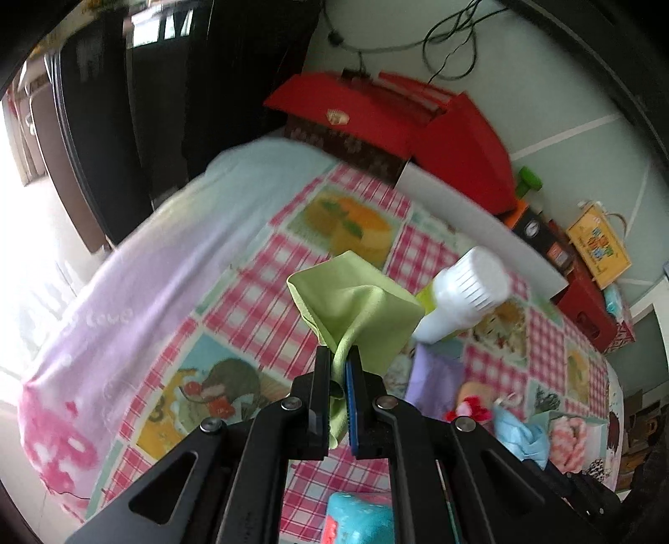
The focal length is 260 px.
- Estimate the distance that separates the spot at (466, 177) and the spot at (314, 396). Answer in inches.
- 16 inches.
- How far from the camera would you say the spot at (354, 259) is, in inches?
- 6 inches.
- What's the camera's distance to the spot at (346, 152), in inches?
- 21 inches.
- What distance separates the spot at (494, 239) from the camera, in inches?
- 15 inches.
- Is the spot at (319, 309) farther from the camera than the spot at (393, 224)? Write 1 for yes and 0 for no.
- 0
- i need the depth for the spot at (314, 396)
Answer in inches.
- 3 inches.
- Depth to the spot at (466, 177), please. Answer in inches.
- 14 inches.
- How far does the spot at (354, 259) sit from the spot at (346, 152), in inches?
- 18 inches.
